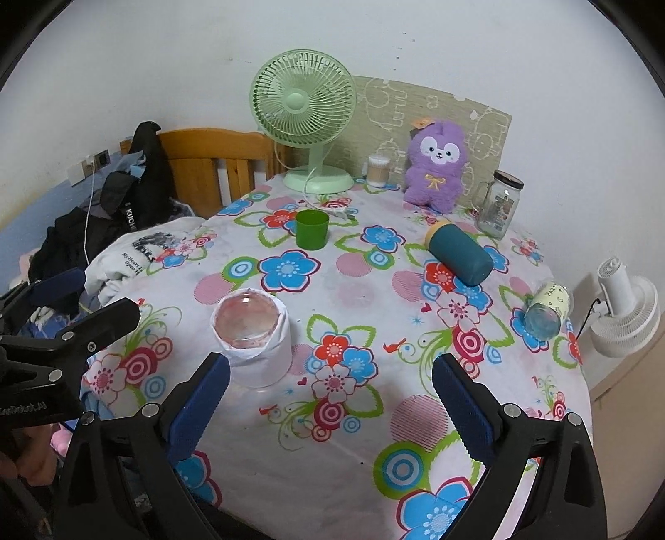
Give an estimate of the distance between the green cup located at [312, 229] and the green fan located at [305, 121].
Around 23.5 centimetres
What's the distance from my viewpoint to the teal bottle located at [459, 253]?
Around 34.0 centimetres
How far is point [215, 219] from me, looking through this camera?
Around 44.8 centimetres
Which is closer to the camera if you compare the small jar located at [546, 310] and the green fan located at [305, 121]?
The small jar
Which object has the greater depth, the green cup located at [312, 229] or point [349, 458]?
The green cup located at [312, 229]
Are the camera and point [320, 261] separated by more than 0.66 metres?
No
